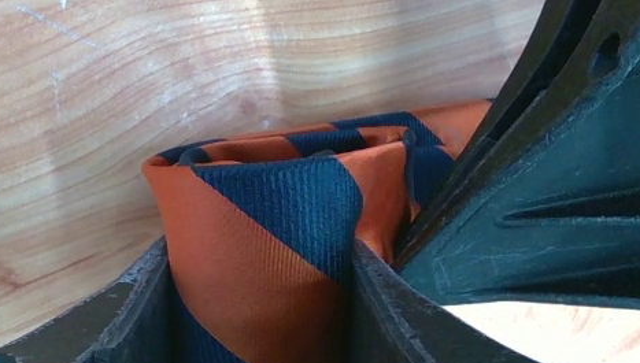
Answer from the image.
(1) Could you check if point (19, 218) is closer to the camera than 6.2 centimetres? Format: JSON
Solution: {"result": false}
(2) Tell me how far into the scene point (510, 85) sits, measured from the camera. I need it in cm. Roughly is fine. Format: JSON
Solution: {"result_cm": 15}
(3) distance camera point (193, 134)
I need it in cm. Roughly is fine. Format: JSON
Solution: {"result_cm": 16}
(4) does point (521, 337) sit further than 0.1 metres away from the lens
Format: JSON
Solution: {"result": true}
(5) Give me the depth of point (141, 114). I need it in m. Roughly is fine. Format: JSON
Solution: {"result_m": 0.15}
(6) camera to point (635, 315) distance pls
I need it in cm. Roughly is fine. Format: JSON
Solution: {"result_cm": 28}
